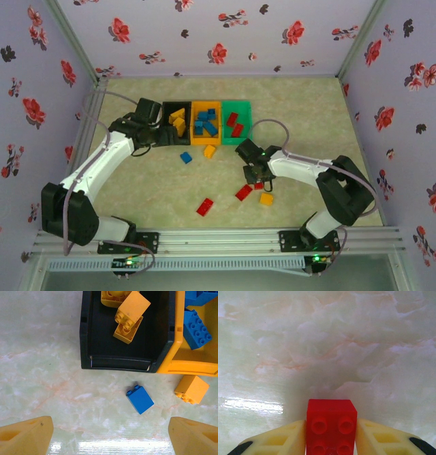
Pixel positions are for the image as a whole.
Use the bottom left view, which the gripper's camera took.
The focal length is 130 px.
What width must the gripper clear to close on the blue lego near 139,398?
3.3 cm

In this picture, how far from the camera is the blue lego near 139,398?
I'd say 23.0 cm.

